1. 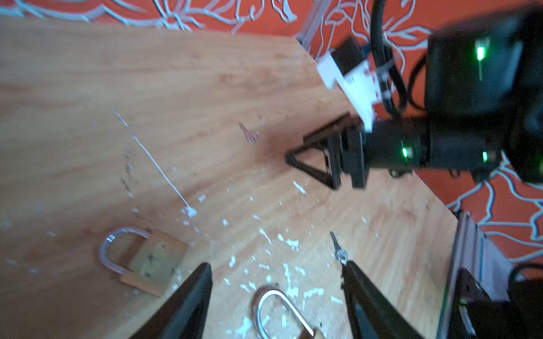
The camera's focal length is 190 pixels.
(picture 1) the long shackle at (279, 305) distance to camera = 23 cm.
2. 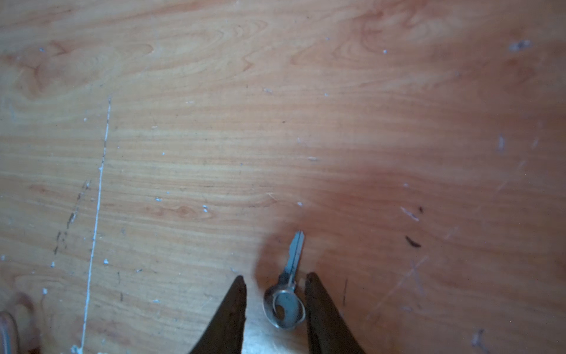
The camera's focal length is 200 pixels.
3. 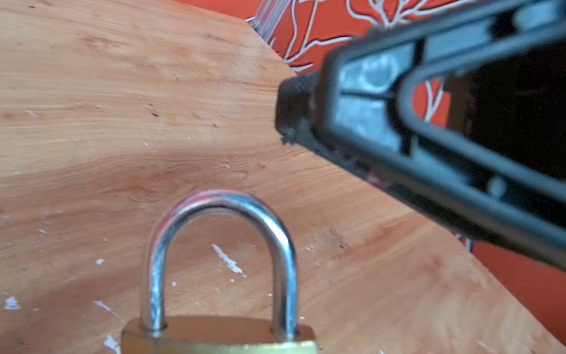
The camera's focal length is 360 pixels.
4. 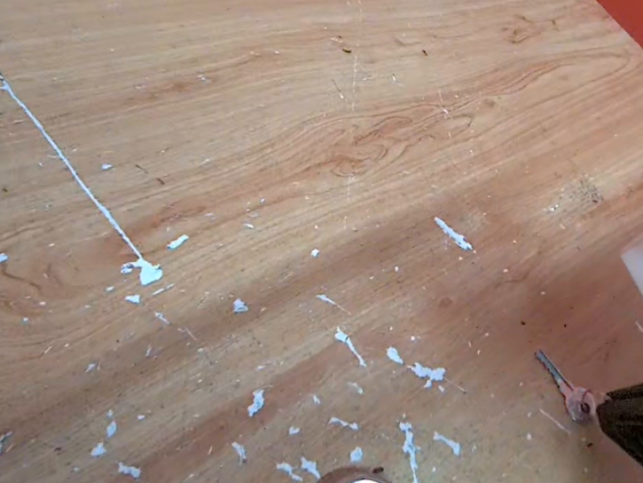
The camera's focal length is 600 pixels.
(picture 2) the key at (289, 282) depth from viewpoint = 10 cm.
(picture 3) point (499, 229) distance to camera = 7 cm.
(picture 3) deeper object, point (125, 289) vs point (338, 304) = Point (338, 304).
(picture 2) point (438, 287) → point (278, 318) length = 7 cm.
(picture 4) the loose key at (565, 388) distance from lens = 32 cm.
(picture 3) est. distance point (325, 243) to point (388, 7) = 45 cm.
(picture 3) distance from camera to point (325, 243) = 35 cm.
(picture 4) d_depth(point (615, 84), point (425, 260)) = 17 cm.
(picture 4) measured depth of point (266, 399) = 28 cm.
